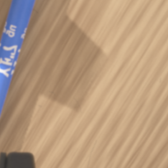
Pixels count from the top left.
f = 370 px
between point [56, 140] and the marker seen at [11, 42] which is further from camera Point [56, 140]
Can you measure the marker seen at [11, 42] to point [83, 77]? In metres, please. 0.046 metres
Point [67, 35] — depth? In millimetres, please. 197 millimetres
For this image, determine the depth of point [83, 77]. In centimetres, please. 20.5 centimetres
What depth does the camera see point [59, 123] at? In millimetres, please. 213 millimetres
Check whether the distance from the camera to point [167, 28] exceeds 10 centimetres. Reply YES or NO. YES
